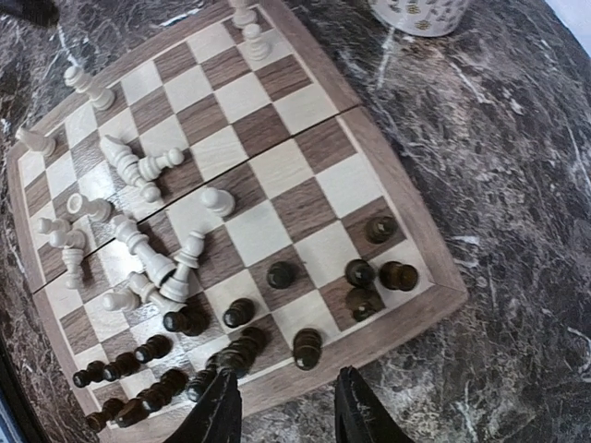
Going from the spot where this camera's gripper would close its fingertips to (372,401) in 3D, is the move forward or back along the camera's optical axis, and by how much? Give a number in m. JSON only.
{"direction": "back", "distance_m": 0.022}

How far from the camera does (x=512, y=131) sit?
206mm

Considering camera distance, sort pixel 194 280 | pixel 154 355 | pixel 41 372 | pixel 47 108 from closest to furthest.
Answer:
pixel 154 355, pixel 194 280, pixel 41 372, pixel 47 108

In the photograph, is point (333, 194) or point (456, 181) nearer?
point (333, 194)

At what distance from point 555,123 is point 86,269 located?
40.2 centimetres

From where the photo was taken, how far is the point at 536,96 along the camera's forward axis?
0.208 meters

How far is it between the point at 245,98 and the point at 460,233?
0.573ft

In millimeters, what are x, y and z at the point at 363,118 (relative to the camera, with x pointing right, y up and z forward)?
(48, 66, 189)

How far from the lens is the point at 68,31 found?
0.849ft

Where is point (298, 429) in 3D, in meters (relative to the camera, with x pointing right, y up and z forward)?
(0.008, -0.147, 0.192)

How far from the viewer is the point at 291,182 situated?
0.617ft

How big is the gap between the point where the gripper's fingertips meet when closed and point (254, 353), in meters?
0.061

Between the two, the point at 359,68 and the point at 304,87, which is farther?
the point at 359,68

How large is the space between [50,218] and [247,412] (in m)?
0.203

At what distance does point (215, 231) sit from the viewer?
0.617 feet

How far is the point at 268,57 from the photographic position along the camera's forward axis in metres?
0.201

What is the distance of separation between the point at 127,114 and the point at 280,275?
0.161 meters

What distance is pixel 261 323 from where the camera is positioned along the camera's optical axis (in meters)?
0.180

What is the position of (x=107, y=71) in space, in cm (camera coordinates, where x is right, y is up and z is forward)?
(-14.9, 12.5, 21.4)

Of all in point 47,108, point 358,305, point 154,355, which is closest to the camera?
point 358,305

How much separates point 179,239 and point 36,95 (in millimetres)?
260

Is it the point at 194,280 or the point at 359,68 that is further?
the point at 359,68

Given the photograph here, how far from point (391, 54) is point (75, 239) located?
0.276 metres

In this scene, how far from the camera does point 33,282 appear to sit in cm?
19.5

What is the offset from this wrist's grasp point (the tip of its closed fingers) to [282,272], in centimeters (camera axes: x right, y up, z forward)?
(-0.3, 2.4, 7.9)

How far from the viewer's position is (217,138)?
0.196 m

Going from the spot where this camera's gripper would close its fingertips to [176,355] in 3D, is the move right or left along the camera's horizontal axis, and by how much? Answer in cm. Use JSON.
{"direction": "left", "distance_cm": 7.0}
